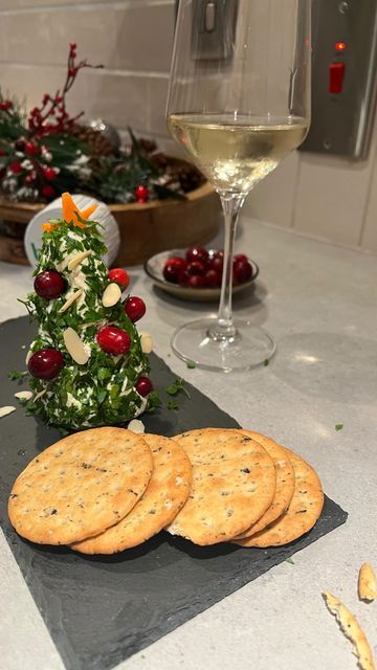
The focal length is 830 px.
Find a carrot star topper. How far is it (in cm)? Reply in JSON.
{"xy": [71, 214], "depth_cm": 45.9}
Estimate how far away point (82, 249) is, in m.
0.456
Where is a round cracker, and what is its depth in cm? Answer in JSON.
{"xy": [80, 486], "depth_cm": 40.6}
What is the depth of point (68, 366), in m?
0.463
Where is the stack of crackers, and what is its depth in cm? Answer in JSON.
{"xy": [165, 490], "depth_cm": 39.9}
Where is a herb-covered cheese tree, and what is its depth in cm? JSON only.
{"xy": [84, 332], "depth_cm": 46.1}
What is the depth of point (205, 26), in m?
0.521
